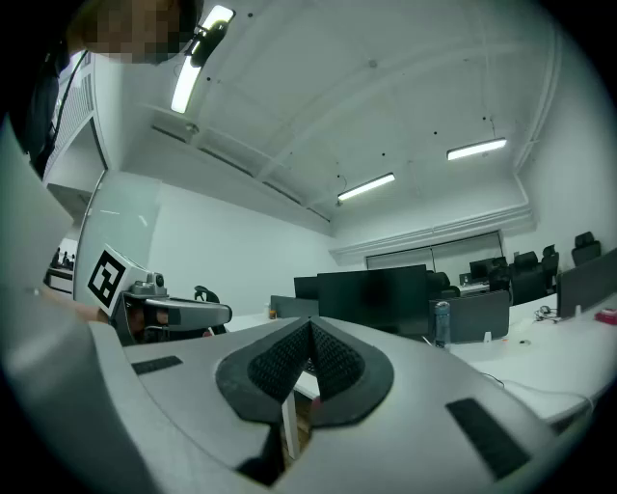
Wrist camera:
Pixel (244,259) or pixel (326,226), farther from camera? Answer in a sentence.
In terms of distance to the camera, between pixel (244,259) and pixel (326,226) the larger belongs to pixel (326,226).
Could you work out the distance between pixel (279,163) and pixel (288,375)? Answer in a sentence.
A string stretched from pixel (279,163) to pixel (288,375) would measure 2.88 m.
How long would a straight line from pixel (326,226) to pixel (439,180) be? Answer in a sentence.
Pixel (326,226) and pixel (439,180) sit about 3.32 m from each other.
Estimate depth: pixel (439,180). Answer in a sentence.
The photo places pixel (439,180) at a depth of 2.56 m.
At what distance from the camera does pixel (279,163) appear? Answer in a sentence.
From where the picture was taken, pixel (279,163) is about 2.42 m away.
